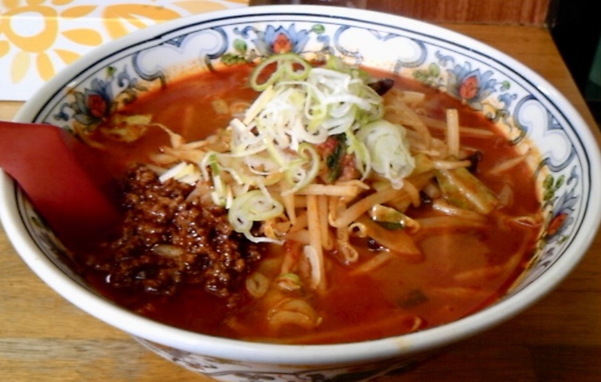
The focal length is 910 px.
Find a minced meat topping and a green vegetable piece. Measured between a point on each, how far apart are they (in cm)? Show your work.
Minced meat topping: pixel (176, 241), depth ≈ 31.2 cm
Green vegetable piece: pixel (466, 190), depth ≈ 33.0 cm
Offset across the image ≈ 10.4 cm
Depth offset = 33.0 - 31.2 = 1.8 cm
Total distance = √(offset across the image² + depth offset²) = √(10.4² + 1.8²) = 10.6 cm
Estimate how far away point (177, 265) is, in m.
0.304
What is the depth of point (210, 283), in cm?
30.0
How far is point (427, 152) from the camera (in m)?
0.339
